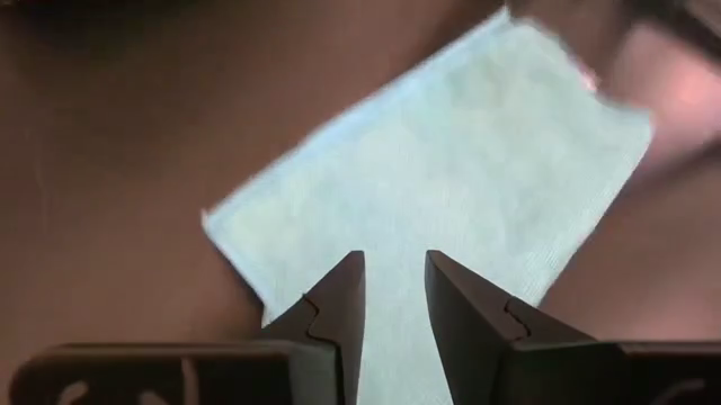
### Tell me the distance from the viewpoint to point x=236, y=116. Measure in mm. Just the number.
187

### Work out how far point x=186, y=90 is from point x=660, y=61. Measure in mm. Just the number.
412

### For point x=188, y=88 and point x=323, y=70, whose distance to the camera is larger?
point x=323, y=70

### What's the as-the-crow-flies distance from point x=323, y=70 to point x=610, y=273 in mm? Just the number.
220

### Is point x=660, y=61 nearer the camera than point x=186, y=90, or is it the reverse?
point x=186, y=90

### Need depth of point x=119, y=290 from the camera. Measure in mm. Just the number.
144

### I'd like the distance from the camera to point x=610, y=273. Measure in mm. Just the number.
231

